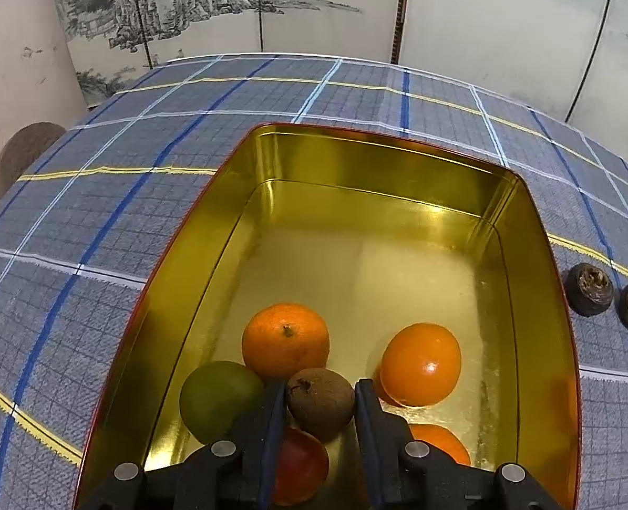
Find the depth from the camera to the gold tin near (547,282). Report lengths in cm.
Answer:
approx. 12.9 cm
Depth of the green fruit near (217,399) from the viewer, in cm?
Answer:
approx. 10.4 cm
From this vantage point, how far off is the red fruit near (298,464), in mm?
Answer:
approx. 94 mm
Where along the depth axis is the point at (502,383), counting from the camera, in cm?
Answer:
approx. 13.7 cm
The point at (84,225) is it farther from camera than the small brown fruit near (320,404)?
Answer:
yes
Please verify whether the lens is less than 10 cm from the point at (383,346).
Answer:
no
